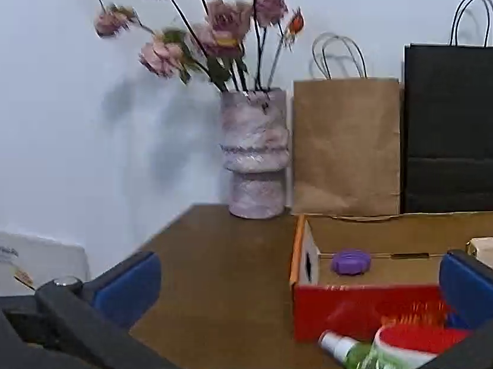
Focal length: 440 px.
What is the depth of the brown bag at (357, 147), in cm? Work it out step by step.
True size: about 20.7 cm
Endpoints: (293, 147), (400, 147)
Size in the image = 400 - 293 = 107 px
Distance from the camera = focal length * true size / size in the image = 440 * 20.7 / 107 = 85.1 cm
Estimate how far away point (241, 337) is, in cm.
44.0
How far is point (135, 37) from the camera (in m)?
0.930
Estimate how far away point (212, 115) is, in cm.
93.2
